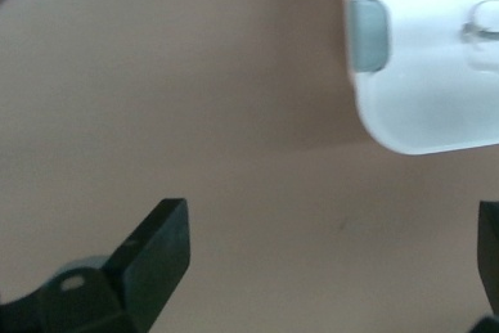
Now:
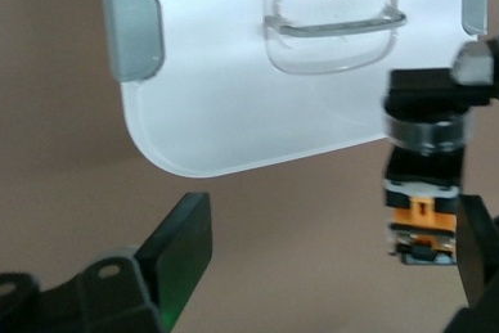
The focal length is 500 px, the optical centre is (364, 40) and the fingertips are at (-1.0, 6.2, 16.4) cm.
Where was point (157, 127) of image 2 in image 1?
[383, 109]
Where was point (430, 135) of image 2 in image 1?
out of view
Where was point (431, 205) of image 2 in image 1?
out of view
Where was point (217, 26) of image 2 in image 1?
[429, 31]
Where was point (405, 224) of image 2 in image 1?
out of view
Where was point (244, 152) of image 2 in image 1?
[446, 134]
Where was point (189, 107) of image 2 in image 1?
[407, 94]
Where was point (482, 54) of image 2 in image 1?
out of view
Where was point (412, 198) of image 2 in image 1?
out of view
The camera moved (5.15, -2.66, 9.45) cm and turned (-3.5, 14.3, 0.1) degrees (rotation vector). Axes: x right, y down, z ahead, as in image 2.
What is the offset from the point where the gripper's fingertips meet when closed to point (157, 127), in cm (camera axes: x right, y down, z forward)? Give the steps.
In image 1: (383, 109)
Lens distortion: small
With the camera's turn undone = (383, 109) rotated by (3.5, -14.3, -0.1) degrees = (257, 79)
Shift in x = 257 - 157 = 100 px
Pixels from centre = 257 - 364 = -107 px
Depth = (focal length * move right - pixels from centre * move ahead) / shift = (500 * 5.15 - (-107) * 9.45) / 100 = (2575 - (-1011.15)) / 100 = 3586.15 / 100 = 35.9 cm
Right of the camera = (x - centre x) * depth / focal length = (157 - 364) * 35.9 / 500 = -14.9 cm
Down from the camera = (y - centre y) * depth / focal length = (127 - 40) * 35.9 / 500 = 6.2 cm
From the fingertips = (right, down, depth) - fingertips = (-14.9, 6.2, 35.9) - (-1.0, 6.2, 16.4) = (-13.9, 0.0, 19.5) cm
Between the fingers? no
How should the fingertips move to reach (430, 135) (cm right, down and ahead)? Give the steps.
In image 1: out of view, so can't triangulate
Depth ≈ 17.3 cm
Right of the camera = (x - centre x) * depth / focal length = (430 - 364) * 17.3 / 500 = 2.3 cm
Down from the camera = (y - centre y) * depth / focal length = (135 - 40) * 17.3 / 500 = 3.3 cm
From the fingertips = (right, down, depth) - fingertips = (2.3, 3.3, 17.3) - (-1.0, 6.2, 16.4) = (3.3, -2.9, 0.9) cm
Between the fingers? no
